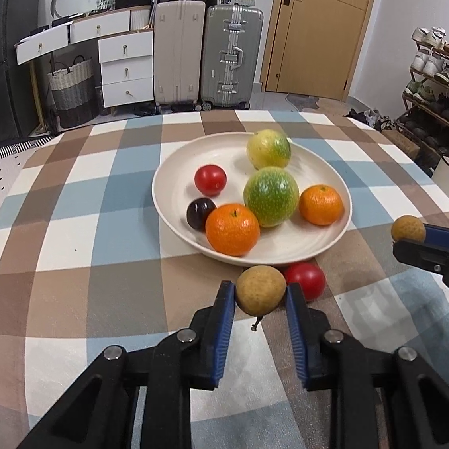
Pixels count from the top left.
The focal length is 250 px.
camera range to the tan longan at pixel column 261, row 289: 11.8 centimetres
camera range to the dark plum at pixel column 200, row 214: 20.4 centimetres
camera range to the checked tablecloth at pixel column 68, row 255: 17.7 centimetres
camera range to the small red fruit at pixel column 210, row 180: 23.1 centimetres
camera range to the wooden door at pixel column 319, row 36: 194.2 centimetres
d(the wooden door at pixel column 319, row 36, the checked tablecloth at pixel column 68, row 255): 279.3 centimetres
